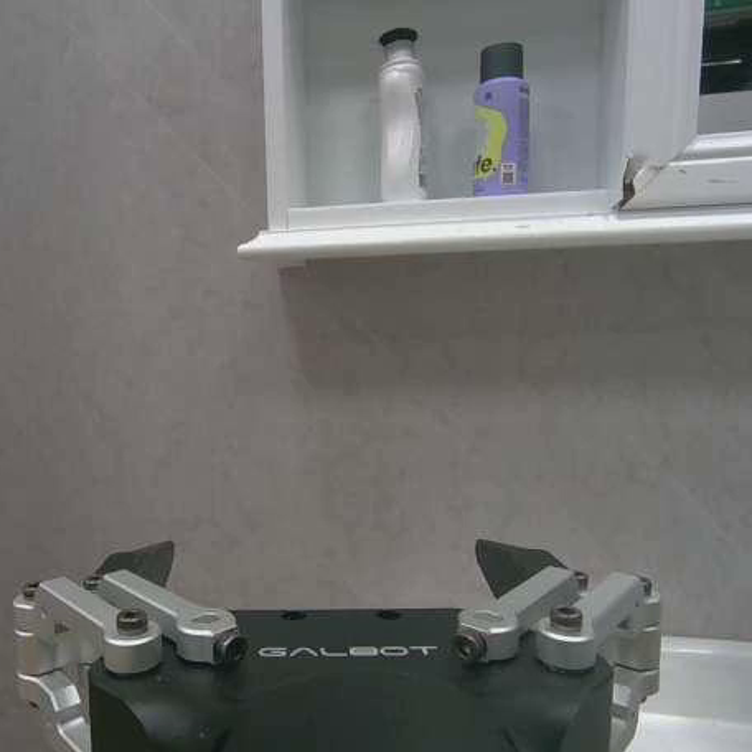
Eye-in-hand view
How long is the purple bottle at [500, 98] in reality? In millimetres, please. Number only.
120
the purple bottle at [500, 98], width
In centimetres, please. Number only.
4.0
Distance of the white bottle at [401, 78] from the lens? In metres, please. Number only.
0.539
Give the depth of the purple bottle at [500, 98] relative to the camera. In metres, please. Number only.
0.507
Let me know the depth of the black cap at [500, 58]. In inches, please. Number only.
20.1
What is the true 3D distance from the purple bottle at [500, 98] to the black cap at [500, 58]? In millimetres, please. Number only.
34
